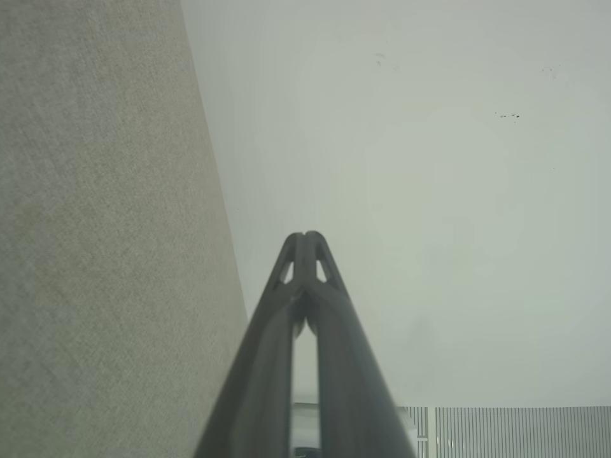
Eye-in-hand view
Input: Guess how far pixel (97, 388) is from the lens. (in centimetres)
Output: It's 19.5cm away.
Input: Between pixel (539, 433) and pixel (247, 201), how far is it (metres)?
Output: They're about 1.224m apart.
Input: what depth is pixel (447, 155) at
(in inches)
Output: Close to 24.1in.
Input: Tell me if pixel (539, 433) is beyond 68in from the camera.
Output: no
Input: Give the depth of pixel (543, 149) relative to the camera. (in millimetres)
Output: Roughly 590mm.
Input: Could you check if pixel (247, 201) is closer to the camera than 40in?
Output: yes
